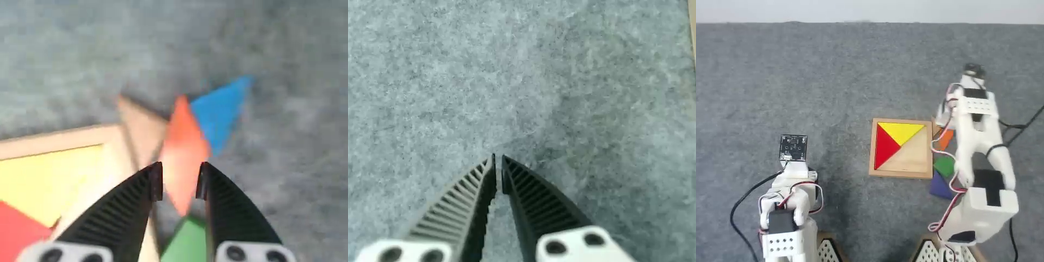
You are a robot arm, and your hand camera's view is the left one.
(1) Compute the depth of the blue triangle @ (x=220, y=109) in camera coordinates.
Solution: 13.3 centimetres
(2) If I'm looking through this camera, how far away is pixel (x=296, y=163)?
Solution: 14.5 centimetres
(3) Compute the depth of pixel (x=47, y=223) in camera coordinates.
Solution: 17.1 centimetres
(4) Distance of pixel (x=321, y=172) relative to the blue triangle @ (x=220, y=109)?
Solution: 7.2 centimetres
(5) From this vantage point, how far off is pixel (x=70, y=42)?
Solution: 13.8 centimetres
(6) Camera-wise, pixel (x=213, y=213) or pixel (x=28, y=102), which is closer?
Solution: pixel (x=213, y=213)
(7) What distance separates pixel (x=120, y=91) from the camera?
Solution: 14.3 centimetres
